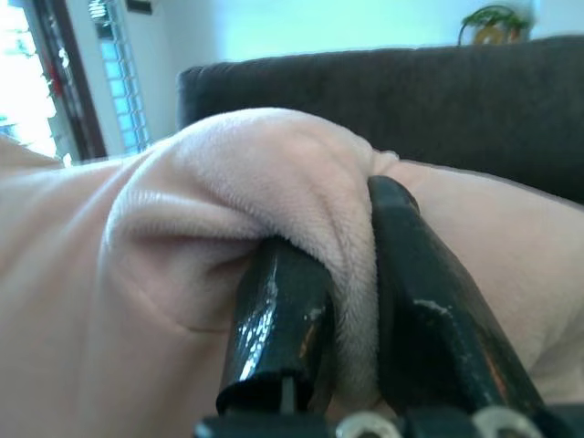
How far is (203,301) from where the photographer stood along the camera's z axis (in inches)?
2.82

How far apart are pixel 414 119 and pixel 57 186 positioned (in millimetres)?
501

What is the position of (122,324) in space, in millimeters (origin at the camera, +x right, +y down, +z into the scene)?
(-34, 24, 75)

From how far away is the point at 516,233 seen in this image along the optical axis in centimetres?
7.5

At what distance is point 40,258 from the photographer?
0.321 feet

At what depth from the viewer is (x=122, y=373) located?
0.075 metres

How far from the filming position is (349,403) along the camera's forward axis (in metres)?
0.064

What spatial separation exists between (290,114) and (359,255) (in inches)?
1.35

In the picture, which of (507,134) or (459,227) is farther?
(507,134)

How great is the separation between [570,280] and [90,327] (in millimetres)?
98

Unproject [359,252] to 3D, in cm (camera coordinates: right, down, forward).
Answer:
(1.2, 0.7, 6.1)

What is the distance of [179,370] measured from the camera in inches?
2.87

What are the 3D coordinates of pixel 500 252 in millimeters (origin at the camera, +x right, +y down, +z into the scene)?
(43, 9, 73)

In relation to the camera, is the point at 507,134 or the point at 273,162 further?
the point at 507,134

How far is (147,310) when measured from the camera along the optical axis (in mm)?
73

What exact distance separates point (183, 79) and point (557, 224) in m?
0.695

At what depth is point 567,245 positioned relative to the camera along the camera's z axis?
2.76 inches

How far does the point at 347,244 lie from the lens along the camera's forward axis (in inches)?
2.41

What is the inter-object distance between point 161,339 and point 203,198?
1.16 inches
